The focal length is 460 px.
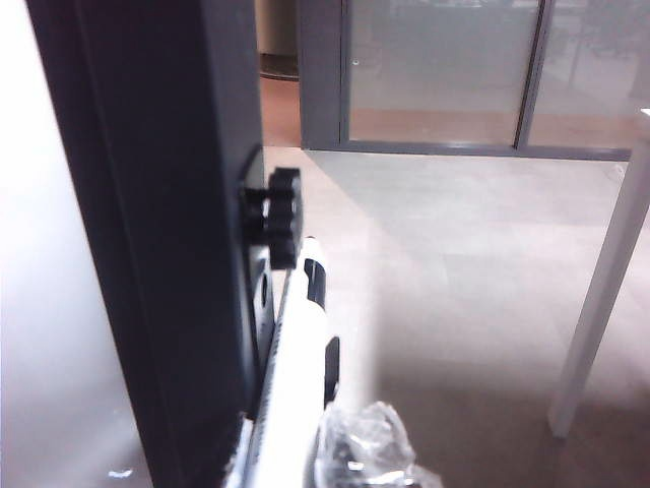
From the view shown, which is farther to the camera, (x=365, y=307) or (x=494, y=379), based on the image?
(x=365, y=307)

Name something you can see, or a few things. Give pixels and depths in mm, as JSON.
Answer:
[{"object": "black knob", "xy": [274, 216], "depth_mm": 104}, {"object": "marker pen", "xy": [299, 355], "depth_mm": 122}, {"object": "frame post", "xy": [152, 254], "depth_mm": 98}]

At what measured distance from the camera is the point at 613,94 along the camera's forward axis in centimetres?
264.6

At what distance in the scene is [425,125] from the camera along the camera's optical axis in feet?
9.264

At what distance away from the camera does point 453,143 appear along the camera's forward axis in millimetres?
2859

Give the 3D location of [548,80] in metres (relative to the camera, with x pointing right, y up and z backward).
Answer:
(1.245, 0.923, -2.651)

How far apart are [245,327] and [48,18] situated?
0.070 meters

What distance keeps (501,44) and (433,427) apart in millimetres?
2234

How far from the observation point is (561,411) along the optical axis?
1.116 metres

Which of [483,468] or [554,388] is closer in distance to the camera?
[483,468]

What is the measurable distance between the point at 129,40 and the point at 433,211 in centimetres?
216.8

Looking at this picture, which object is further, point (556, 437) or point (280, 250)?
point (556, 437)

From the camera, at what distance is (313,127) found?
2.855 meters

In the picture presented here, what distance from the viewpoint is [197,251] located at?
9.7 centimetres

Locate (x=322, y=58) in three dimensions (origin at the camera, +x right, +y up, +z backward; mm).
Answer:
(-48, 1056, -2659)

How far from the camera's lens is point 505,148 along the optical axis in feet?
9.332

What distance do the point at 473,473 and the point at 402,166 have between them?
6.222ft

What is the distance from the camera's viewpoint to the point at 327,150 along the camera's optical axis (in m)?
2.896
